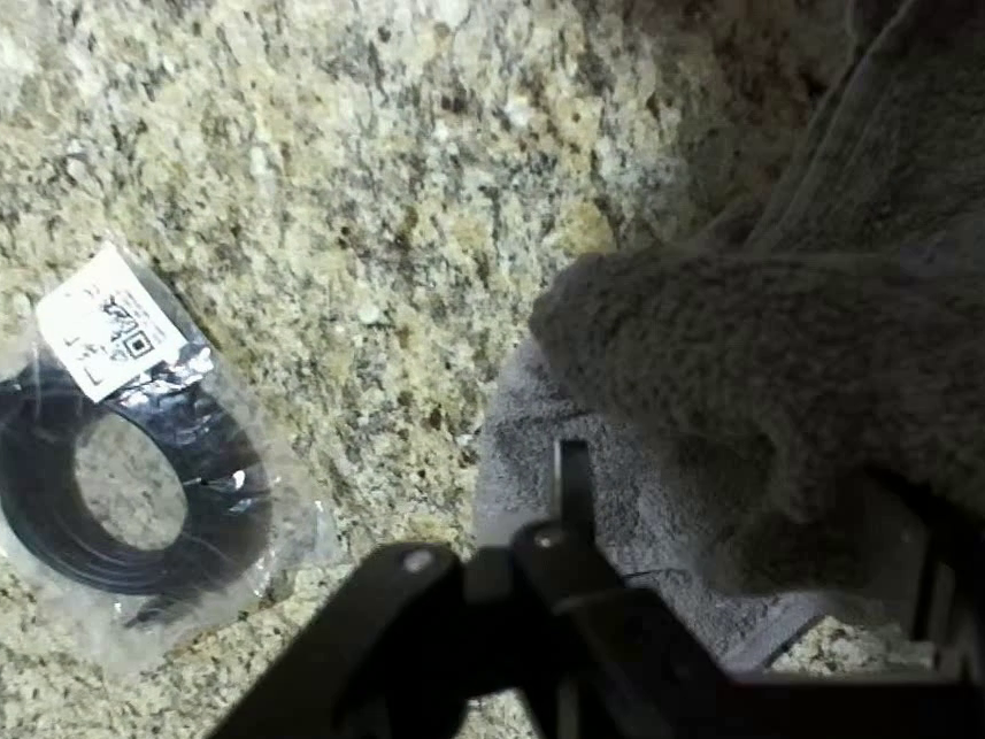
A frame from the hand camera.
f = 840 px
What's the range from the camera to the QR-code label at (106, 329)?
37.1 cm

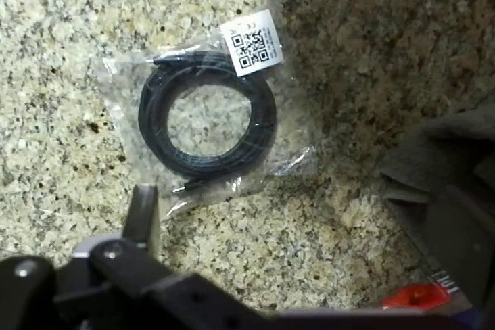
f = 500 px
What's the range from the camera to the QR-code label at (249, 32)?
46.3 cm

